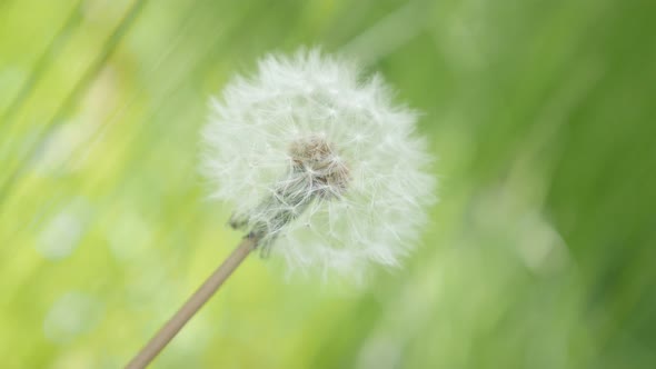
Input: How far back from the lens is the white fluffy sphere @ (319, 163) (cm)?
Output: roughly 17.8 cm
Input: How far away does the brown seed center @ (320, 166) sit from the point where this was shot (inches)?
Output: roughly 7.0 in
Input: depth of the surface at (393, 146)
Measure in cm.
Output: roughly 19.3 cm
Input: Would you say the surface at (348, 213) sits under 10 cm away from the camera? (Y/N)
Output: N
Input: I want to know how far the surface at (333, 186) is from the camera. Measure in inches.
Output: roughly 7.0 in
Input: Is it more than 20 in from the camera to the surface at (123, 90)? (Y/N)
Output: N
